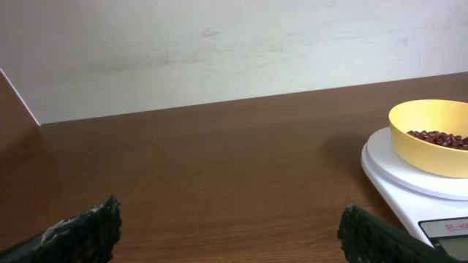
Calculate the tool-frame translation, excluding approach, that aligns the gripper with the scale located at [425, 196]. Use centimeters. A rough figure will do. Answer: Right 21 cm; down 11 cm.
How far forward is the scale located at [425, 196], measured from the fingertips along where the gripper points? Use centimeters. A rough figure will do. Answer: About 13 cm.
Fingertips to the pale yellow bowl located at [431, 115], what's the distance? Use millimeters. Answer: About 360 mm.
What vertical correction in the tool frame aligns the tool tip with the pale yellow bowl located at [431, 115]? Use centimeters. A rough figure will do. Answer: Down 5 cm.
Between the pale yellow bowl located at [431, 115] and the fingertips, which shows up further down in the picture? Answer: The fingertips.
